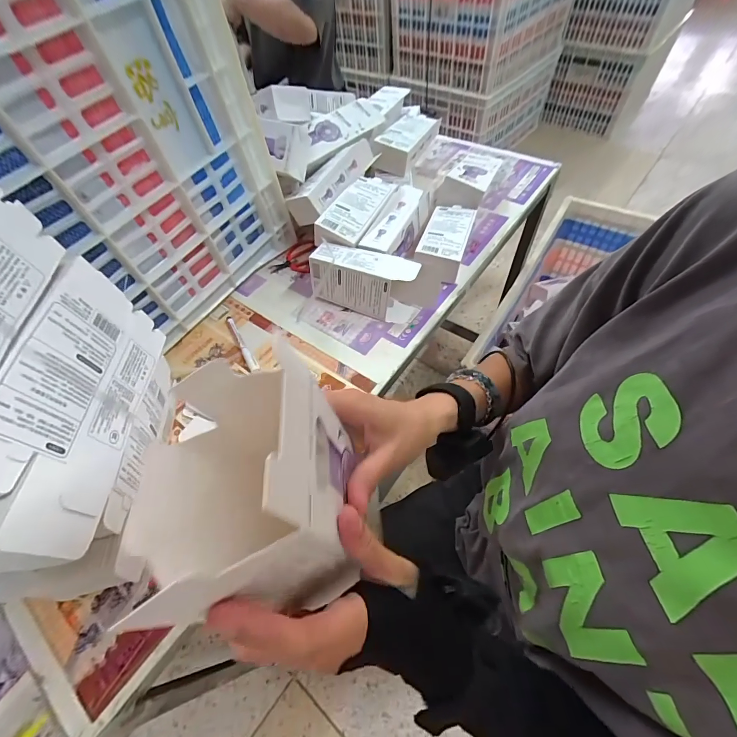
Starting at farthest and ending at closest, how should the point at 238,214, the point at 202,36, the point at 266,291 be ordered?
the point at 266,291, the point at 238,214, the point at 202,36

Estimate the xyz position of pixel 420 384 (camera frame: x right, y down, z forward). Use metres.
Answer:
(0.198, 0.060, 1.336)

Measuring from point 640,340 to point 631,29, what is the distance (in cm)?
243.4

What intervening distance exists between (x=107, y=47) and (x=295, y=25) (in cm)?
91.9

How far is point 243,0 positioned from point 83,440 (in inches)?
51.49

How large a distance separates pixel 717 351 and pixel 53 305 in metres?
0.483

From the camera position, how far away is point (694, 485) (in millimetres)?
175

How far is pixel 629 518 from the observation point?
204 millimetres

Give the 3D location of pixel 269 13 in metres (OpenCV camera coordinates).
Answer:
(-0.285, -1.021, 1.006)

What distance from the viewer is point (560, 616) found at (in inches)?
9.52

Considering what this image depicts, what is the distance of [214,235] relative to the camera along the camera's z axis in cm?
57.7

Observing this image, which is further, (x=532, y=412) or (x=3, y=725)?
(x=3, y=725)

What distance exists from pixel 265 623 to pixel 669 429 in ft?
0.729

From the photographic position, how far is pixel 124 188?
0.450 metres

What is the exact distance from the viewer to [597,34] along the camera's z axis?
1718 mm

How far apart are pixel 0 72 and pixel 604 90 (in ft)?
8.646

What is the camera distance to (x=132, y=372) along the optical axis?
38.9 centimetres

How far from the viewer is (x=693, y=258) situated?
212 mm

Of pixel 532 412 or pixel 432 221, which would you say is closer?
pixel 532 412

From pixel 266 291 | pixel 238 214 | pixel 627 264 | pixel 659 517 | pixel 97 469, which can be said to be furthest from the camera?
pixel 266 291

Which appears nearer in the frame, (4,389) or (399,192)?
(4,389)

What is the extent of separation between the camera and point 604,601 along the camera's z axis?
211 millimetres

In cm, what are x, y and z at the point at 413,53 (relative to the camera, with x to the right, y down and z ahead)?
(22.2, -155.1, 172.1)
